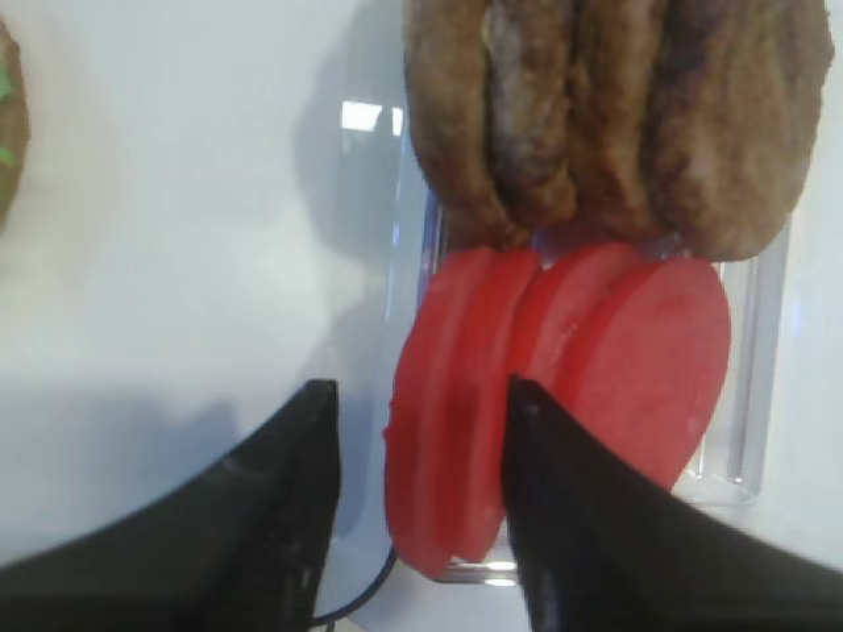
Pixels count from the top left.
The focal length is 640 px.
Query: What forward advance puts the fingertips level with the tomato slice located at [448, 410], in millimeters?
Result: 13 mm
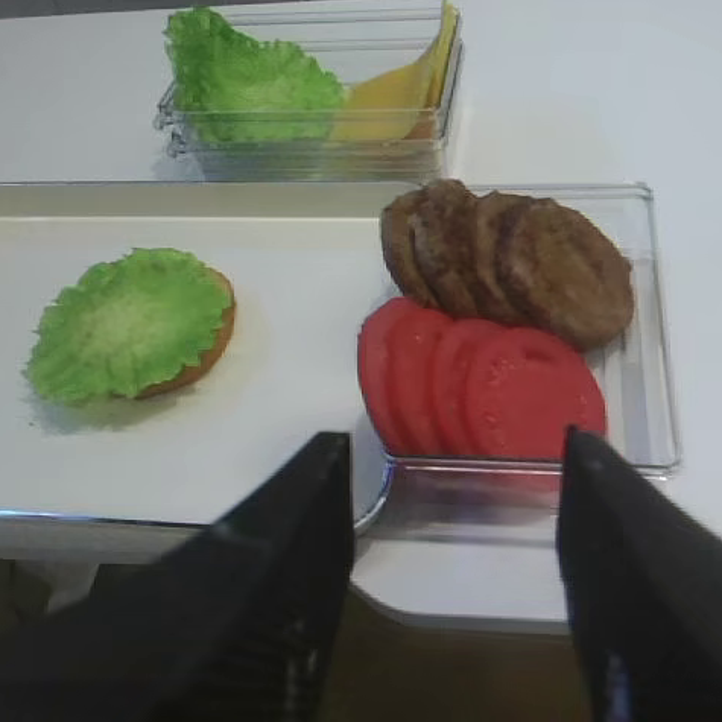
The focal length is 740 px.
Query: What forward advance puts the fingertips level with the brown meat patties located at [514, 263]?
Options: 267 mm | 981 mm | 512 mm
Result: 267 mm
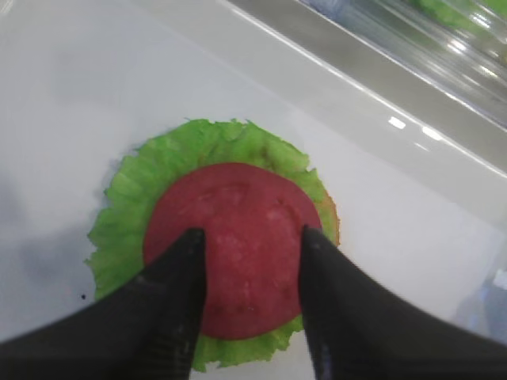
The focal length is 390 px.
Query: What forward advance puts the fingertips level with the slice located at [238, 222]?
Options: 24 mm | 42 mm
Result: 42 mm
